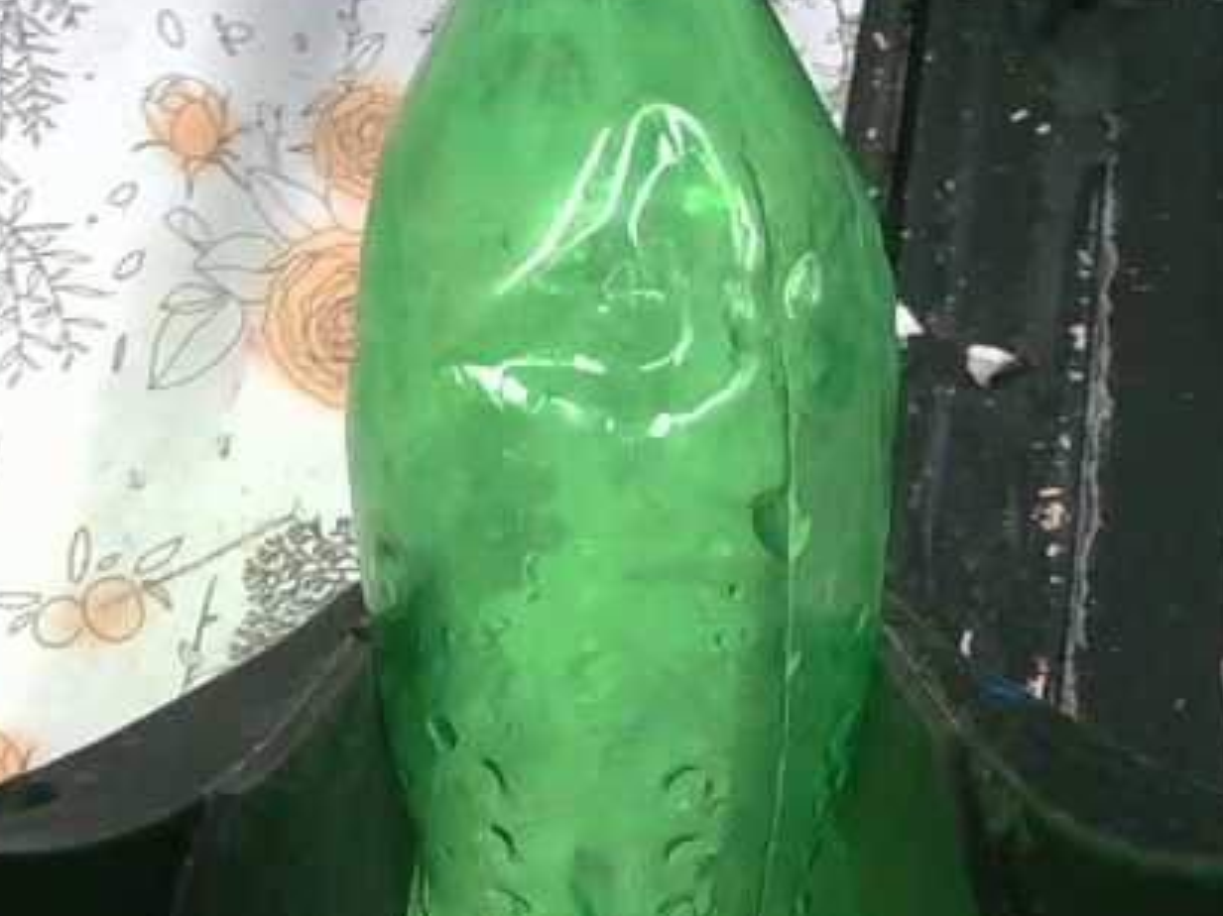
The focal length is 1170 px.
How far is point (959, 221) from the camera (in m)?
0.322
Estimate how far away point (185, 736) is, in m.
0.089
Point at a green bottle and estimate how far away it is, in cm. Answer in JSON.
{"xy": [620, 438], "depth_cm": 9.6}
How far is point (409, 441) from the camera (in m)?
0.101
